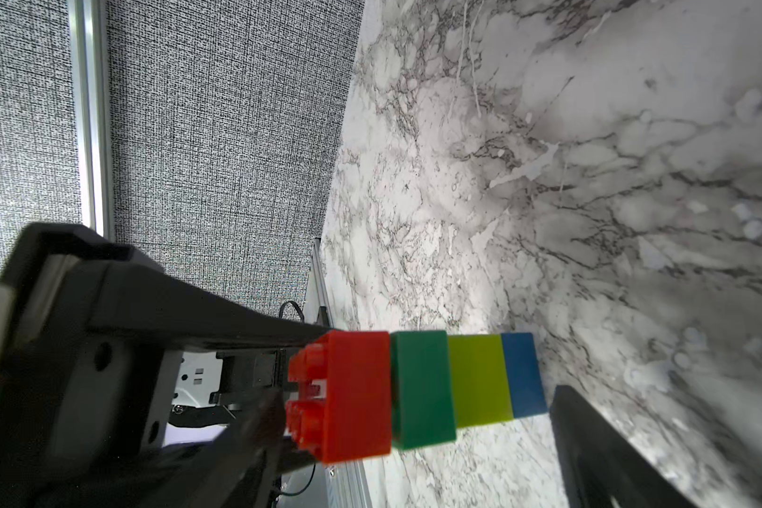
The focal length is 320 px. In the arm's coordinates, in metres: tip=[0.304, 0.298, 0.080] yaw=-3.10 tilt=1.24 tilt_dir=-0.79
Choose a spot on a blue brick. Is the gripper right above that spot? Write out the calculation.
Blue brick: pixel (525, 382)
Going straight down, the gripper lands at: (416, 410)
Error right in the picture ≈ -0.017 m (measured parallel to the ground, though from here the point appears right of the landing spot)
Error up in the picture ≈ 0.003 m
Picture right, in the arm's axes = (cos(yaw), sin(yaw)) = (cos(-3.10), sin(-3.10)) = (-0.999, -0.042)
Picture up, in the arm's axes = (-sin(yaw), cos(yaw)) = (0.042, -0.999)
Move = error right × picture right + error up × picture up = -0.017 × (-0.999, -0.042) + 0.003 × (0.042, -0.999) = (0.017, -0.002) m
Goal = tip + move = (0.304, 0.298) + (0.017, -0.002) = (0.321, 0.296) m
Length of the move = √(0.017² + (-0.002)²) = 0.017 m
Lined up (within 0.02 m)? 0.017 < 0.02, so yes
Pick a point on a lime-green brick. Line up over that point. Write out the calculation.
Lime-green brick: pixel (481, 392)
Going straight down, the gripper lands at: (416, 410)
Error right in the picture ≈ -0.018 m (measured parallel to the ground, though from here the point appears right of the landing spot)
Error up in the picture ≈ 0.000 m
Picture right, in the arm's axes = (cos(yaw), sin(yaw)) = (cos(-3.10), sin(-3.10)) = (-0.999, -0.042)
Picture up, in the arm's axes = (-sin(yaw), cos(yaw)) = (0.042, -0.999)
Move = error right × picture right + error up × picture up = -0.018 × (-0.999, -0.042) + 0.000 × (0.042, -0.999) = (0.018, 0.001) m
Goal = tip + move = (0.304, 0.298) + (0.018, 0.001) = (0.322, 0.299) m
Length of the move = √(0.018² + 0.001²) = 0.018 m
Lined up already (within 0.02 m)? 0.018 < 0.02, so yes
